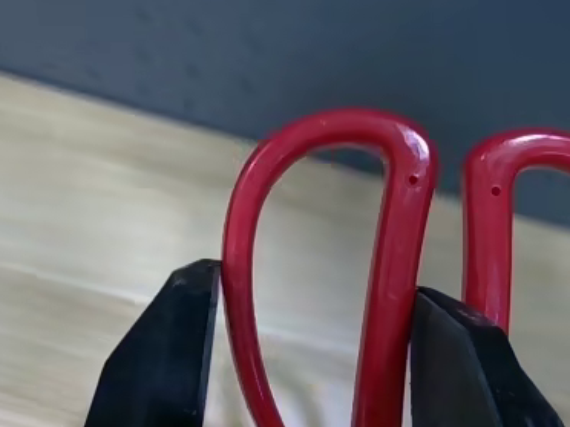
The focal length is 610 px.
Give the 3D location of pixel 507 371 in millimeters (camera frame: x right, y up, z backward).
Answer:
(33, -24, -89)

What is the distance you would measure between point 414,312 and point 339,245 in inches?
6.15

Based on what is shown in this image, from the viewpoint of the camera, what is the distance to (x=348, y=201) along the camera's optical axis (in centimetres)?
29.3

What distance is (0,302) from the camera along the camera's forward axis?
25.2 centimetres

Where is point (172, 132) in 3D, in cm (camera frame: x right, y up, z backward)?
(-5.6, 4.0, -30.3)

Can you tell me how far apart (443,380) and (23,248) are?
0.22 m

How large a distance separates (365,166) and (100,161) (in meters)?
0.13

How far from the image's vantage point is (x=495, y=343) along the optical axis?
96 mm

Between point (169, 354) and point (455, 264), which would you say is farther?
point (455, 264)

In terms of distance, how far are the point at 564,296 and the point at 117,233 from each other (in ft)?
0.68

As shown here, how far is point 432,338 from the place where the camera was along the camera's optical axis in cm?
11.1

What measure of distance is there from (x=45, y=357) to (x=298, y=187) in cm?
13.6

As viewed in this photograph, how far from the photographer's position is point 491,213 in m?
0.12

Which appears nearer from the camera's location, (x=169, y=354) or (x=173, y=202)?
(x=169, y=354)

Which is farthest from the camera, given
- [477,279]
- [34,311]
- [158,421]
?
[34,311]

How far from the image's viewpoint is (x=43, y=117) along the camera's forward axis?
30.1 centimetres

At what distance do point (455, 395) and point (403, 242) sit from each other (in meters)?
0.04

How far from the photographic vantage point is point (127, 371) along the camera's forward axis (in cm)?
8.4

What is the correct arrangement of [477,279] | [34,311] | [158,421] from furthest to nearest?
1. [34,311]
2. [477,279]
3. [158,421]

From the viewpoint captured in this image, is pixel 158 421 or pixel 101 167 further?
pixel 101 167

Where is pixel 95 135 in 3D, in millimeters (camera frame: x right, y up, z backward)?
(-92, 38, -299)

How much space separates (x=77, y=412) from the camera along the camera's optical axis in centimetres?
23.2

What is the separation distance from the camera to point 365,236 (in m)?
0.28
